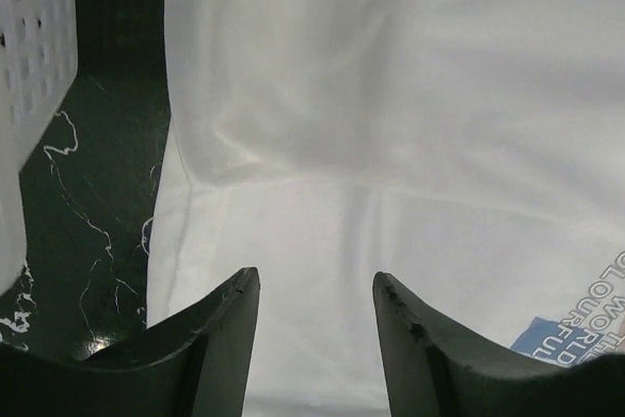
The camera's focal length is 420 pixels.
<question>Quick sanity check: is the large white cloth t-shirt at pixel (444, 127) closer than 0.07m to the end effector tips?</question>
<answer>No.</answer>
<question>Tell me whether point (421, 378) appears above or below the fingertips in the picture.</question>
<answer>Below.</answer>
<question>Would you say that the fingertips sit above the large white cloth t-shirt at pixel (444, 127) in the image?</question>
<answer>No.</answer>
